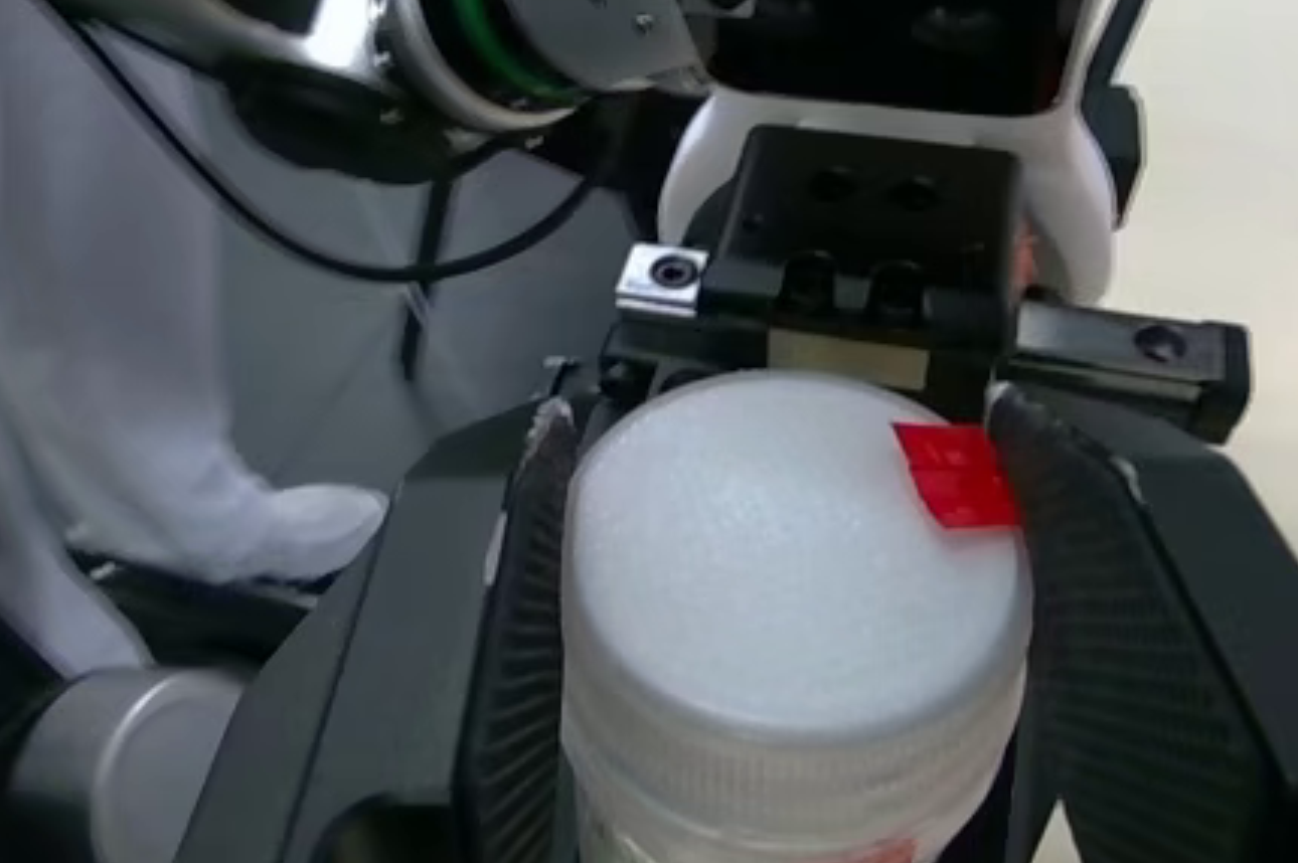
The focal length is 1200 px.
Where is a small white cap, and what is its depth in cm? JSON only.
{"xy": [795, 659], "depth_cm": 8.5}
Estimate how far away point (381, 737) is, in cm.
6.1
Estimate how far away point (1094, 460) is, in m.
0.080
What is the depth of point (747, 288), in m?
0.132
